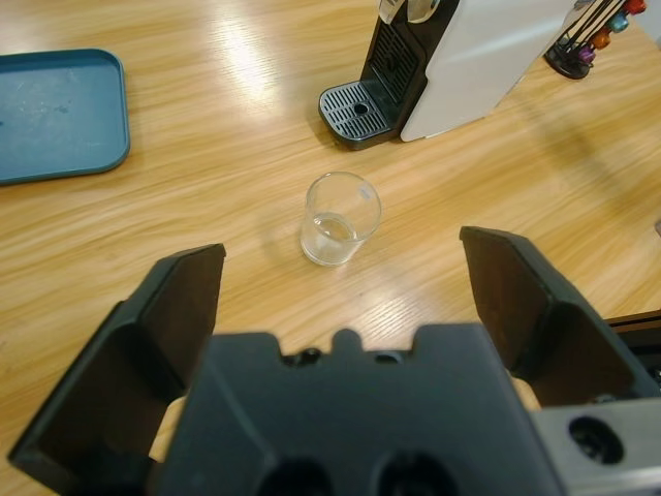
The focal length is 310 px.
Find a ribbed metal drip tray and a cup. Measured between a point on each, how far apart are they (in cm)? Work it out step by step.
Ribbed metal drip tray: pixel (347, 107), depth ≈ 38.7 cm
Cup: pixel (343, 204), depth ≈ 33.8 cm
Gap in the image plane ≈ 13.2 cm
Depth gap = 38.7 − 33.8 = 4.9 cm
Distance = √(gap in the image plane² + depth gap²) = √(13.2² + 4.9²) = 14.1 cm
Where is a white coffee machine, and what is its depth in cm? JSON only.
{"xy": [446, 59], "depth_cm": 30.2}
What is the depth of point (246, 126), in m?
0.377
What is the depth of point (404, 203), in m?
0.393
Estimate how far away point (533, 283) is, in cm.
8.2
